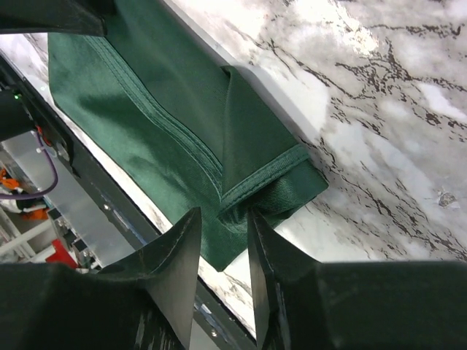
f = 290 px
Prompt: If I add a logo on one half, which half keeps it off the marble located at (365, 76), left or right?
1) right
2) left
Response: 2

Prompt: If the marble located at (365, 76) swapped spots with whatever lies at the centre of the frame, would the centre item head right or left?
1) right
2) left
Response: 1

